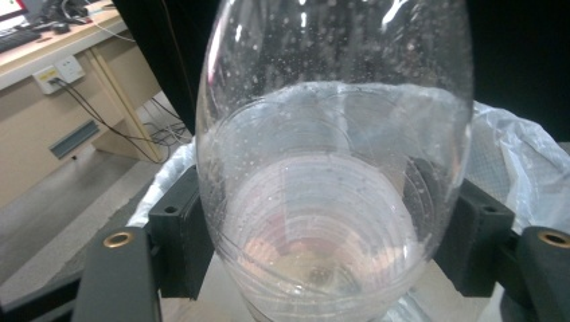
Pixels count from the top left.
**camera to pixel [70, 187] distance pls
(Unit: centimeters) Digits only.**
163.8

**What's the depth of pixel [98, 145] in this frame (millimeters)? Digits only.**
1828

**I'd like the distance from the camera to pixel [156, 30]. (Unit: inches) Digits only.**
46.4

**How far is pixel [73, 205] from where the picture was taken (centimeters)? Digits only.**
151.2

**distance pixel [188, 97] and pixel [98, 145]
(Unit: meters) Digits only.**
0.854

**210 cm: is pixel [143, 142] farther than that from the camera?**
no

